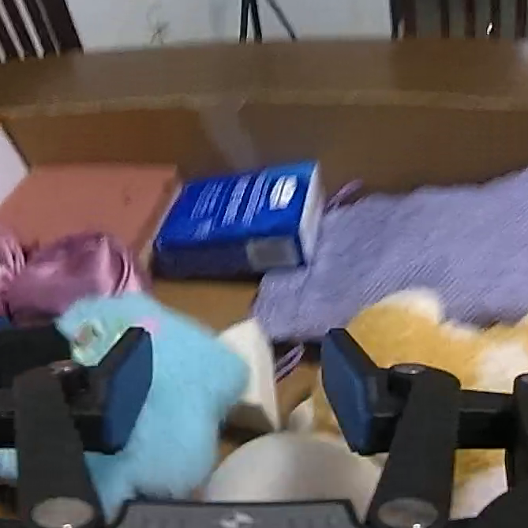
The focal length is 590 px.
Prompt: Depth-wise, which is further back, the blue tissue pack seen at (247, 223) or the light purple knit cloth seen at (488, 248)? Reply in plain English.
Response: In terms of distance to the camera, between the blue tissue pack seen at (247, 223) and the light purple knit cloth seen at (488, 248) the larger belongs to the blue tissue pack.

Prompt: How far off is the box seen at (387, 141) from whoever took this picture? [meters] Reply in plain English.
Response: The camera sees the box seen at (387, 141) at a depth of 0.273 m.

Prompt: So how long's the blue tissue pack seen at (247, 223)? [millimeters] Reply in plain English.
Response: Lengthwise, the blue tissue pack seen at (247, 223) comes in at around 80 mm.

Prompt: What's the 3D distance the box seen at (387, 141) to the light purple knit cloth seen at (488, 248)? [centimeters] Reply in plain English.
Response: Measured point to point, the box seen at (387, 141) and the light purple knit cloth seen at (488, 248) are 7.9 cm apart.

